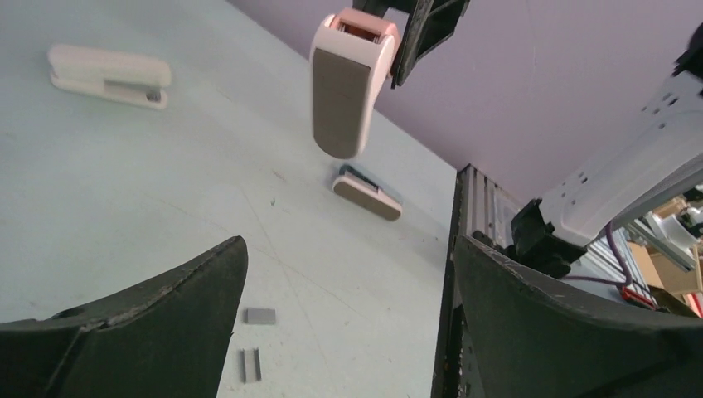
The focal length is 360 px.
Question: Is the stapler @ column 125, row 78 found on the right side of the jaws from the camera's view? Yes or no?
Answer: no

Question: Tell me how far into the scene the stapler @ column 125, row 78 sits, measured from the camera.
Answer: 372 millimetres

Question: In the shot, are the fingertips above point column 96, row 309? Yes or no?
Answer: yes

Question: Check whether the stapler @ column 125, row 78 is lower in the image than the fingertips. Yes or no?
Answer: no

